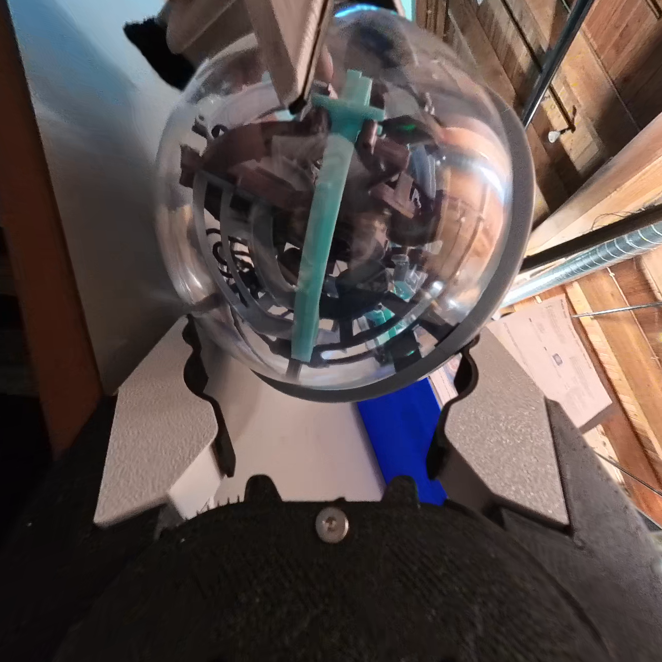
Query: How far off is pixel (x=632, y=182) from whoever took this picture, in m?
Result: 2.24 meters
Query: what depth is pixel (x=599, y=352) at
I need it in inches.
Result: 178 inches
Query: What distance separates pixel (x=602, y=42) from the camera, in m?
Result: 2.64 meters
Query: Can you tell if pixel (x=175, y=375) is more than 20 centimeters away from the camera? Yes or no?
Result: no
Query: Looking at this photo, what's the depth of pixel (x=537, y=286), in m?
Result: 3.94 meters
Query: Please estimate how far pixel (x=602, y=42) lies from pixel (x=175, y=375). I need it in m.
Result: 4.59 meters
